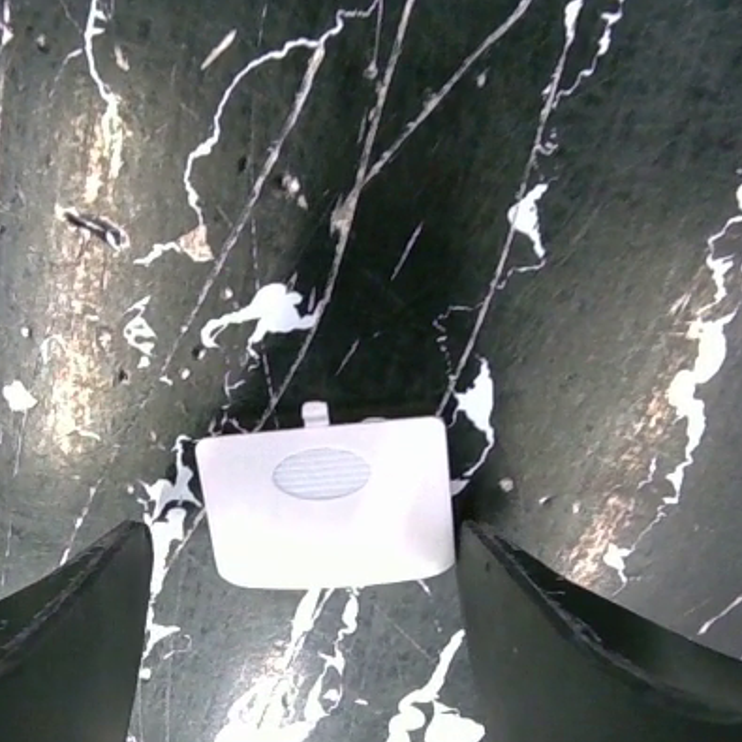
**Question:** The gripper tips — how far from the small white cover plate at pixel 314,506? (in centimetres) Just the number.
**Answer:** 0.8

